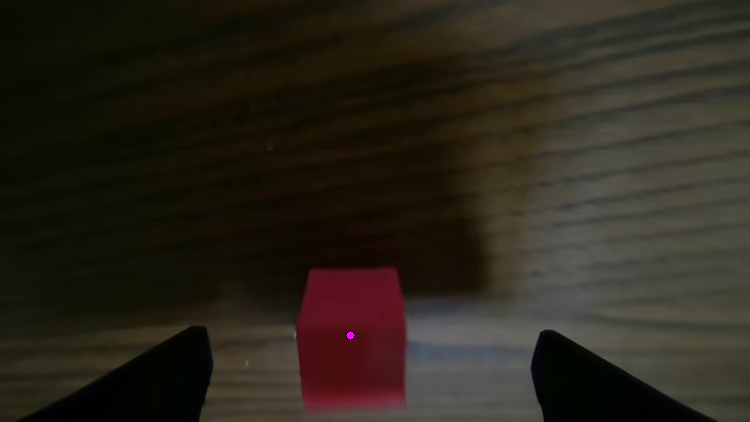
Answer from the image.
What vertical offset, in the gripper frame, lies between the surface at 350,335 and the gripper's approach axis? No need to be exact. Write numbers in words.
Up one centimetre
